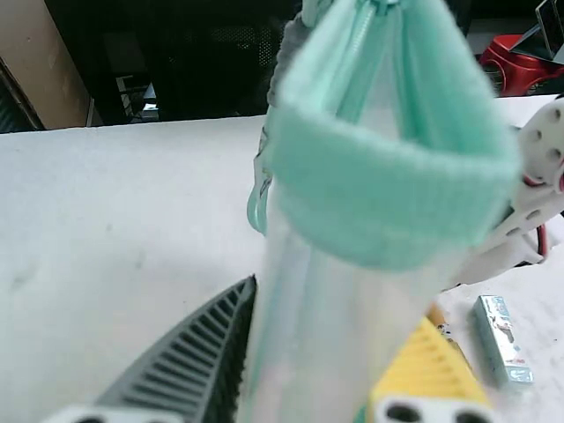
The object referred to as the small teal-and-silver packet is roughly 0.057 m long.
